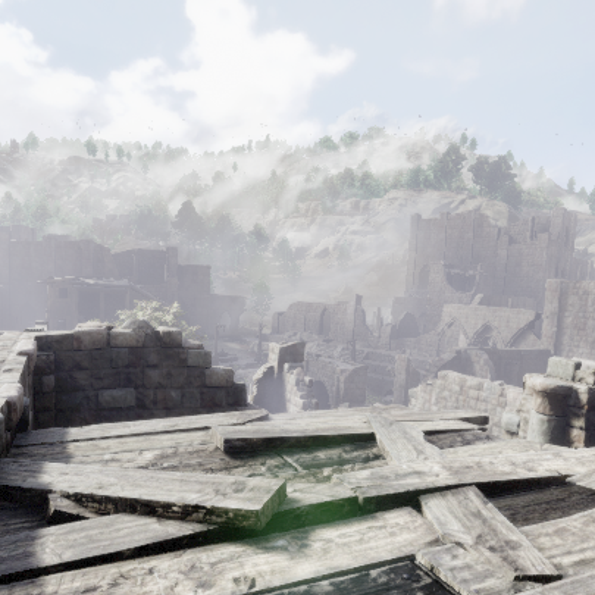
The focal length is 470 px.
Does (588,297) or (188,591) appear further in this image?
(588,297)

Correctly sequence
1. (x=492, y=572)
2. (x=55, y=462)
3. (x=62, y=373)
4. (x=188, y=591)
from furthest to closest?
(x=62, y=373), (x=55, y=462), (x=492, y=572), (x=188, y=591)

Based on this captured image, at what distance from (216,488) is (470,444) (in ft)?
11.8

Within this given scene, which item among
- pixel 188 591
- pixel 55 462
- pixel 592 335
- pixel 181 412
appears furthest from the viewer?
pixel 592 335

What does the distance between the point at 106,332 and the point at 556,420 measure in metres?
8.58

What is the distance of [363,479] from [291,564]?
1347mm

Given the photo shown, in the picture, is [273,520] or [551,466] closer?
[273,520]

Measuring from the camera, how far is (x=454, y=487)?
160 inches

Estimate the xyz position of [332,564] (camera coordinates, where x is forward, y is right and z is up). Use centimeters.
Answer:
(293, 22, -173)

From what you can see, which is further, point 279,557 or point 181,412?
point 181,412

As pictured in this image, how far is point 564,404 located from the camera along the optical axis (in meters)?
8.45

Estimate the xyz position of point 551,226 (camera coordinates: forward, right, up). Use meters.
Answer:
(67.68, 34.93, 9.39)

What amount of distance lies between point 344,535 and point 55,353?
7566mm

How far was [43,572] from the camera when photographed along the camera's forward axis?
2.70 metres

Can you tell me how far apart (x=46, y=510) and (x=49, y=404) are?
5.81 m

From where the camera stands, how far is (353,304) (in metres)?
60.2

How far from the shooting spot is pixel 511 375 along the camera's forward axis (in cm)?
3878

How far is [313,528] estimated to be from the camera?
3377mm

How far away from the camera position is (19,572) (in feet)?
8.66

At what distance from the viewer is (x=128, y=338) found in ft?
30.9

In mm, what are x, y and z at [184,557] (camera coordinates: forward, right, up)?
(2920, -738, -1702)

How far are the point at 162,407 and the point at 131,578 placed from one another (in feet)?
24.3

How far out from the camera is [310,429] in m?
5.76
